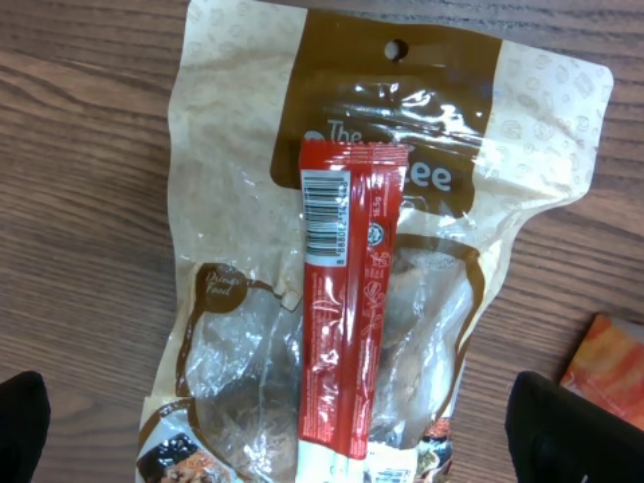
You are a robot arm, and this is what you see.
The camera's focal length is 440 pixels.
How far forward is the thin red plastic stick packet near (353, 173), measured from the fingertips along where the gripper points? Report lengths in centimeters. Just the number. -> 6.3
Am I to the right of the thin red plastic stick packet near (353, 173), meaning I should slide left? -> No.
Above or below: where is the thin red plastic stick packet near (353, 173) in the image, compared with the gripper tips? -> Above.
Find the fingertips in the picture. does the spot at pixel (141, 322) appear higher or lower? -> Higher.
